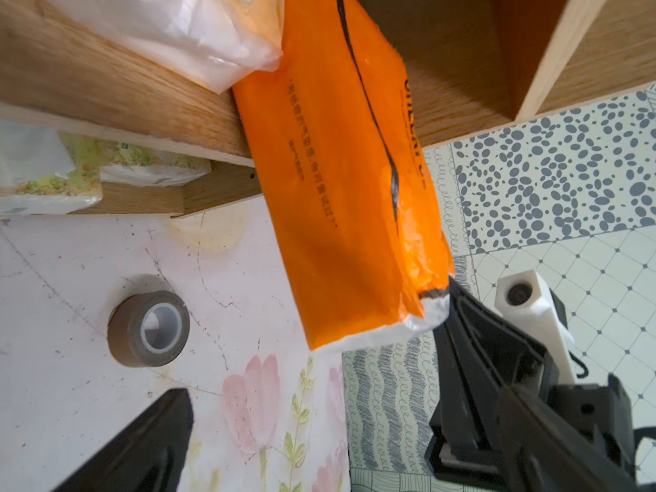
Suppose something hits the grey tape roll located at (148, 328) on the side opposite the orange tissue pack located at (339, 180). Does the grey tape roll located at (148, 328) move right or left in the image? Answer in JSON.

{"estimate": "right"}

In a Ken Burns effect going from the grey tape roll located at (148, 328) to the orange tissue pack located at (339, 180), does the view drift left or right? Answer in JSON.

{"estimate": "right"}

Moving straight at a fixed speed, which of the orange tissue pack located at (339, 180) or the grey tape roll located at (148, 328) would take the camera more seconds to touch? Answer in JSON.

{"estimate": "the grey tape roll"}

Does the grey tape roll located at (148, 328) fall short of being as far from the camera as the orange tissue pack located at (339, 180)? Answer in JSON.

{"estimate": "no"}

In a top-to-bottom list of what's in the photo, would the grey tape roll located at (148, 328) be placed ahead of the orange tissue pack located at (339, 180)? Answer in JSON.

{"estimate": "no"}

